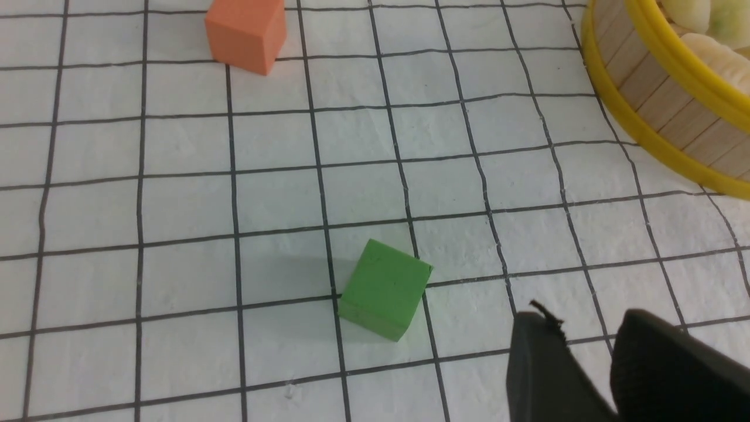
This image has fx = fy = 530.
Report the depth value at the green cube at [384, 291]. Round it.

From where the picture was taken, the green cube at [384, 291] is about 10 inches away.

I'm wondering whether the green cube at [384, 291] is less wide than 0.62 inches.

No

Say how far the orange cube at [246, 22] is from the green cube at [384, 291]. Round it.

The real-world distance between the orange cube at [246, 22] and the green cube at [384, 291] is approximately 7 inches.

